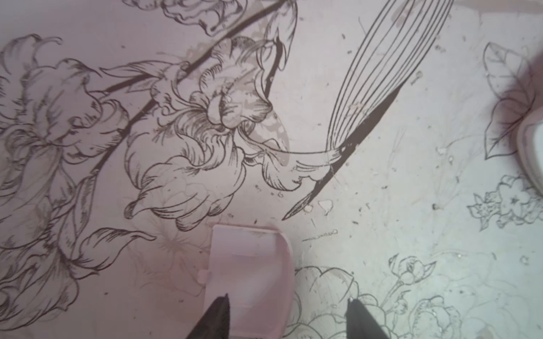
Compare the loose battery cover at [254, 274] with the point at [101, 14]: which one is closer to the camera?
loose battery cover at [254, 274]

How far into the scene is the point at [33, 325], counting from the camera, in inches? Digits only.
4.9

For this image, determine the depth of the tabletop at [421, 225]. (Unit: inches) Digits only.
4.9

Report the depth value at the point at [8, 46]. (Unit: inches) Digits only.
5.7

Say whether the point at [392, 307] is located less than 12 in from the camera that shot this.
yes

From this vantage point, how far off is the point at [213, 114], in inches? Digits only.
5.4

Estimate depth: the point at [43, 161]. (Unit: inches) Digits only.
5.3

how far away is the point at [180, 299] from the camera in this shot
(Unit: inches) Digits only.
4.9

